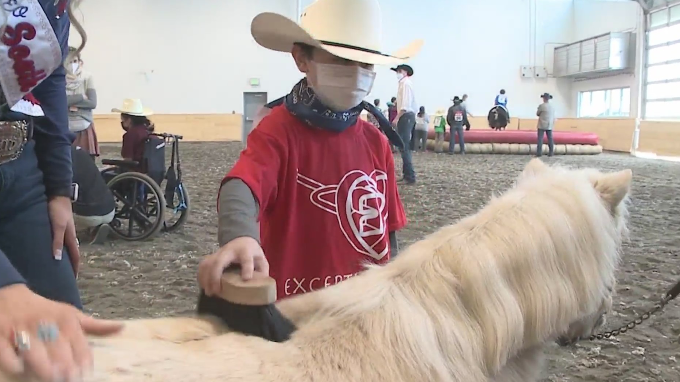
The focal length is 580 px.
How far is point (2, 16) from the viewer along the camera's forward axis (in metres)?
1.15

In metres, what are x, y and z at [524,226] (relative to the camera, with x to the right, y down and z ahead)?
(0.36, 0.07, 1.12)

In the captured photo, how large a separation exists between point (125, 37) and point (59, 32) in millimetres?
20255

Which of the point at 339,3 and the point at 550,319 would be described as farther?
the point at 339,3

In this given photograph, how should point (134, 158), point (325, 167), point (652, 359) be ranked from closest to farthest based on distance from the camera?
1. point (325, 167)
2. point (652, 359)
3. point (134, 158)

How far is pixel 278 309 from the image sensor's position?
109 cm

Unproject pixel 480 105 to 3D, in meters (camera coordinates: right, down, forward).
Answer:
(5.39, -3.28, 22.08)

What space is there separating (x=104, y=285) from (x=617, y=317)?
123 inches

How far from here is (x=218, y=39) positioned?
20275mm

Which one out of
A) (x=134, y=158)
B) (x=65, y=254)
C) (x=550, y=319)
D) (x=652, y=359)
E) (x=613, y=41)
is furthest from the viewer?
(x=613, y=41)

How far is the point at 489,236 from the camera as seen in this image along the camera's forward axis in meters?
1.11

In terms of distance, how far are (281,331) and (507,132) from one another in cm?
1639

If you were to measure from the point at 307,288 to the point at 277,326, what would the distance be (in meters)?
0.73

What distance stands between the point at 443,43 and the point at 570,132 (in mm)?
6370

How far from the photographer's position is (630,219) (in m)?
5.96

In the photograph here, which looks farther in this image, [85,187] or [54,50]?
[85,187]

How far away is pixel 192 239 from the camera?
5.12 metres

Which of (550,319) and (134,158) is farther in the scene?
(134,158)

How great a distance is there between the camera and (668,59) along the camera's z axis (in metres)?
17.3

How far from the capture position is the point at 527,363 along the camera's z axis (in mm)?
1176

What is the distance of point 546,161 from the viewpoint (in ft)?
42.5

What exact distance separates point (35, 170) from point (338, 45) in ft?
2.79

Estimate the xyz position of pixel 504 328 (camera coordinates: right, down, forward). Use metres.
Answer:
(0.29, 0.25, 1.03)
